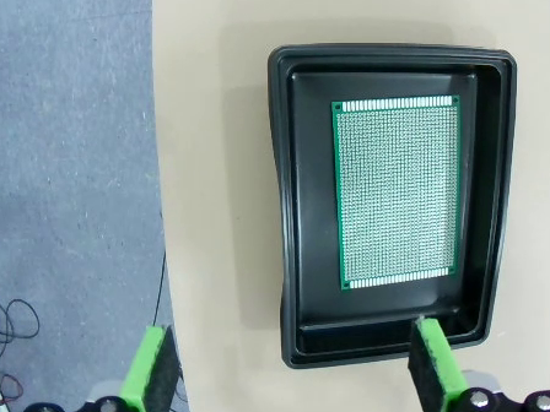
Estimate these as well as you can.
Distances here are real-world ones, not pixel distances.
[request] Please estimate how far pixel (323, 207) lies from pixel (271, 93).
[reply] 82 mm
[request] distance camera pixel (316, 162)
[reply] 256 mm
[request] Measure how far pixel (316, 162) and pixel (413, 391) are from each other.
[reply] 200 mm
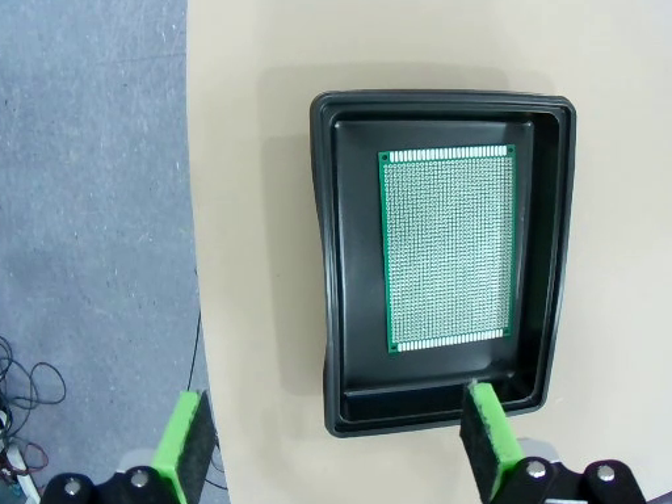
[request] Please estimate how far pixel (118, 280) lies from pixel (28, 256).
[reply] 280 mm
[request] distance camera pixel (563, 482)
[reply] 93 mm
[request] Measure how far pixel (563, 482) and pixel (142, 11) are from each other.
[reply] 1179 mm
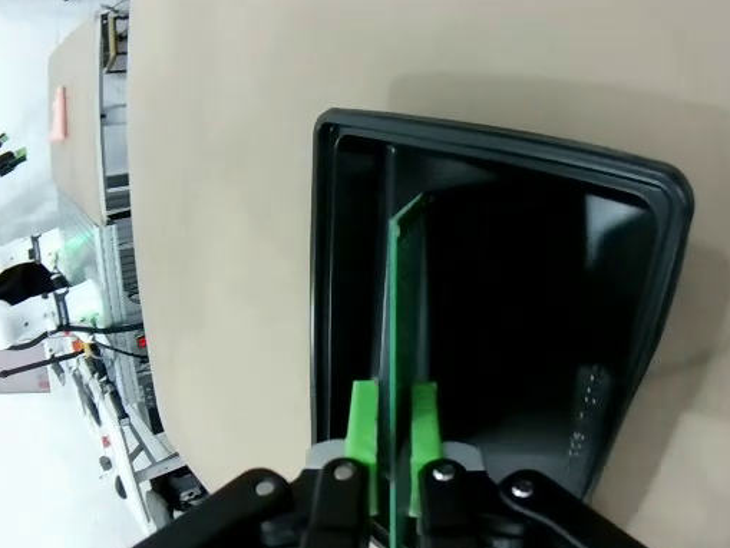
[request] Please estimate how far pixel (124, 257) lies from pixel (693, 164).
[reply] 1525 mm
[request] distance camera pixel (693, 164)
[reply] 119 mm
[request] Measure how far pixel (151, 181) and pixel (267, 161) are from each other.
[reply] 222 mm
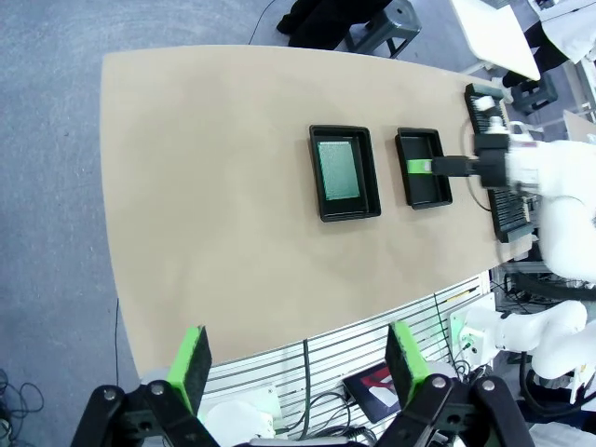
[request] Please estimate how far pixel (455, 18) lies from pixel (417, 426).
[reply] 3316 mm
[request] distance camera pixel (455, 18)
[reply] 2375 mm
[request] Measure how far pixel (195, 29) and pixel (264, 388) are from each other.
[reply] 1596 mm
